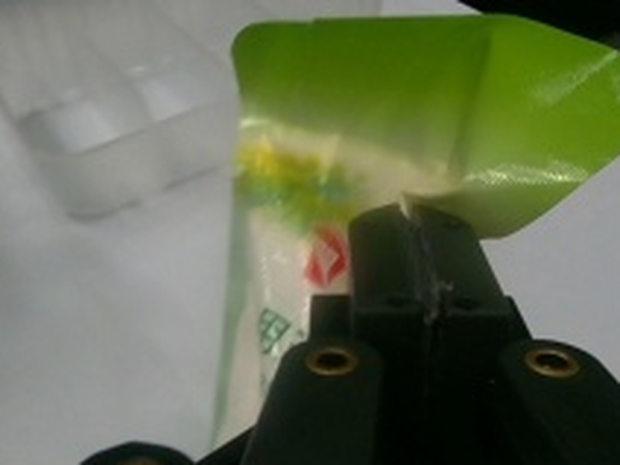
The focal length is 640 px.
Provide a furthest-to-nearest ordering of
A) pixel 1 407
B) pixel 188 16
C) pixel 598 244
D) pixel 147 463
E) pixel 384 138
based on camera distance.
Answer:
1. pixel 188 16
2. pixel 598 244
3. pixel 1 407
4. pixel 384 138
5. pixel 147 463

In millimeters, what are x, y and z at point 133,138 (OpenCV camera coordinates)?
(-91, -49, 336)

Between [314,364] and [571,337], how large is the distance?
10.34 inches

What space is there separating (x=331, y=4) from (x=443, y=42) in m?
0.34

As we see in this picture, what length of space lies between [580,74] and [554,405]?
0.233 feet

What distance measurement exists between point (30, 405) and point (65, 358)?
2.5 centimetres

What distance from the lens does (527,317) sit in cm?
31.0

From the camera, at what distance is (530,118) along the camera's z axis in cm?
10.9

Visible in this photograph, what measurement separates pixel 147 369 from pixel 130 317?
1.31 inches

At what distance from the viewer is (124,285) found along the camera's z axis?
1.077 ft

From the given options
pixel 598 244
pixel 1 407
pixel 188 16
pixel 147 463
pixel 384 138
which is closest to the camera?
pixel 147 463

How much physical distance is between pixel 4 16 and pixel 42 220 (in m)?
0.13

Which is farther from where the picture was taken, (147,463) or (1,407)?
(1,407)

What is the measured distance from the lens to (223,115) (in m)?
0.36

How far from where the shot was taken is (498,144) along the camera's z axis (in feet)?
0.36

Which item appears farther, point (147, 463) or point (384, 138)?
point (384, 138)

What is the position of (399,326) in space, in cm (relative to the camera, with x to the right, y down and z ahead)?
(1.1, 1.1, 7.8)

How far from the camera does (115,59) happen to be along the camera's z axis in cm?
44.4

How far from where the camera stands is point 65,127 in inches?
16.60

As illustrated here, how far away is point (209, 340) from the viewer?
0.30m

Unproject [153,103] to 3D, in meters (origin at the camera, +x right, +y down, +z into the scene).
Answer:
(-0.106, -0.088, 0.440)

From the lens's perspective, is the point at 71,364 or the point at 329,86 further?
the point at 71,364

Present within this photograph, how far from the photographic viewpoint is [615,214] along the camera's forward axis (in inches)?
14.19
